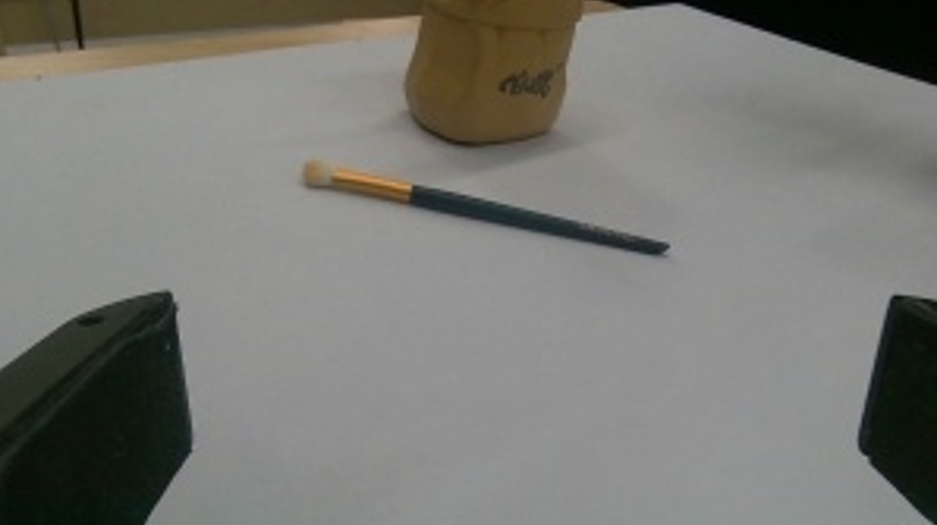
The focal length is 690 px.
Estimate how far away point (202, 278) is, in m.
0.23
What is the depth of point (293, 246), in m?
0.26
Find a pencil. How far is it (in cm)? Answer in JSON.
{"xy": [325, 174], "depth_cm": 29.0}
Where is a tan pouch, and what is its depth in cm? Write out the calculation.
Location: (488, 80)
Endpoints: (418, 34), (563, 65)
Size in pixels = sqrt((563 - 418)^2 + (65 - 34)^2) = 148 px
Actual size: about 7.3 cm
Depth = focal length * actual size / size in pixels = 690 * 7.3 / 148 = 34.0 cm
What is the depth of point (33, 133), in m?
0.30
